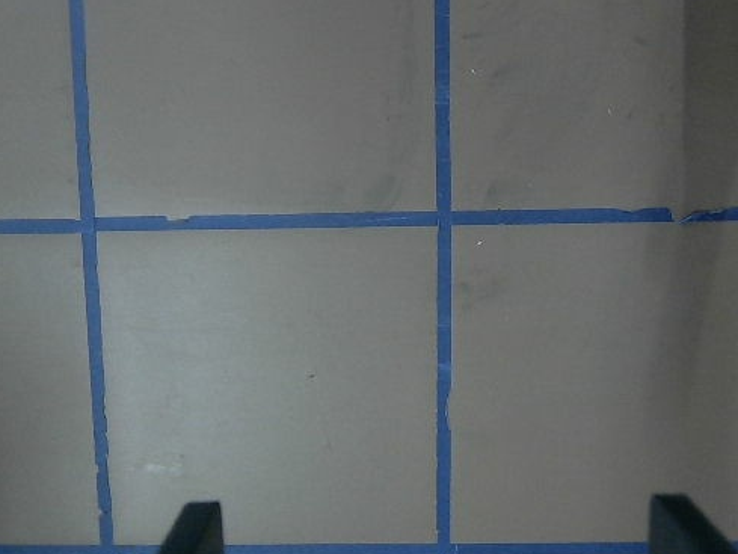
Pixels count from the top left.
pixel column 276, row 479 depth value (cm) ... 50.7
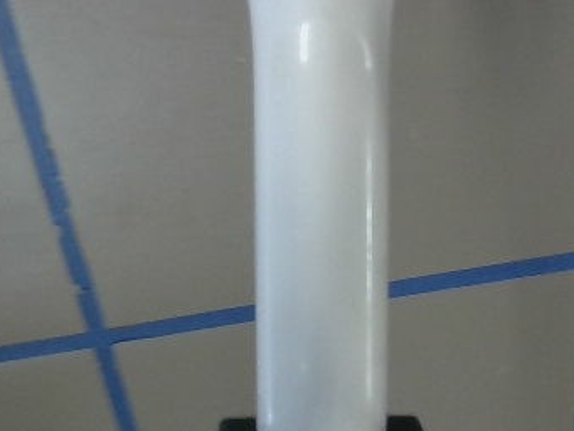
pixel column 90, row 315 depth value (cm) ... 38.1
